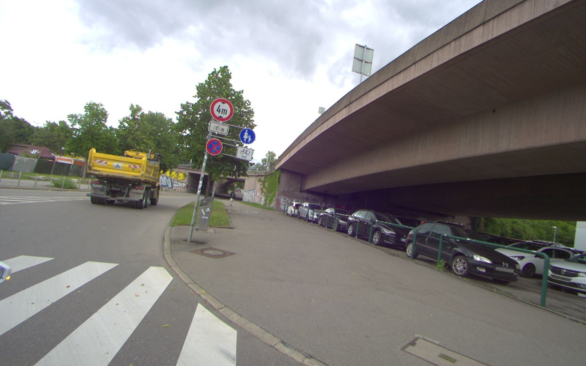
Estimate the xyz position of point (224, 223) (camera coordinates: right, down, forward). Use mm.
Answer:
(-2973, 1313, 12749)

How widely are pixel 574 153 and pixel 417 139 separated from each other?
290 inches

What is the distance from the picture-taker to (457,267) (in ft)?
27.6

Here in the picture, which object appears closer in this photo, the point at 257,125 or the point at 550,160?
the point at 550,160

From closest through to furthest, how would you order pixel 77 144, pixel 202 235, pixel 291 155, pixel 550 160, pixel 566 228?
pixel 202 235 → pixel 550 160 → pixel 291 155 → pixel 77 144 → pixel 566 228

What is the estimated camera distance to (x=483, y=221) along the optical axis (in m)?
45.6

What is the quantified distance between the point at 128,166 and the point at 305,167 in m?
23.5

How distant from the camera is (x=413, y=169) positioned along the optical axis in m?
18.1

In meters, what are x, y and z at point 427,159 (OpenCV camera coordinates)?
(7.32, -1.66, 16.56)

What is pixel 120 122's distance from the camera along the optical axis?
47483mm

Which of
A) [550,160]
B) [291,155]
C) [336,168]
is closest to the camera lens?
[550,160]

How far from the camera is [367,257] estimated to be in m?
8.97

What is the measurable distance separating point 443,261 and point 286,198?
32.9m

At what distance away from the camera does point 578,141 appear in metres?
10.2

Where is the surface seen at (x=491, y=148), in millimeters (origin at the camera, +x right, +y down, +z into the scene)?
(8533, -1789, 13048)

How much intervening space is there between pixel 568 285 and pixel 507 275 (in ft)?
16.0

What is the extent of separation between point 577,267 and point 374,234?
6.92 m

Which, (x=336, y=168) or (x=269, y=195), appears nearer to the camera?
(x=336, y=168)

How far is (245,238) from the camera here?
377 inches

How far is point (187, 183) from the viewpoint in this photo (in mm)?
68458

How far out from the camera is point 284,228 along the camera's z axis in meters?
14.5

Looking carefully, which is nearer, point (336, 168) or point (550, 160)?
point (550, 160)

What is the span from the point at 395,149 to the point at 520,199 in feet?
37.8
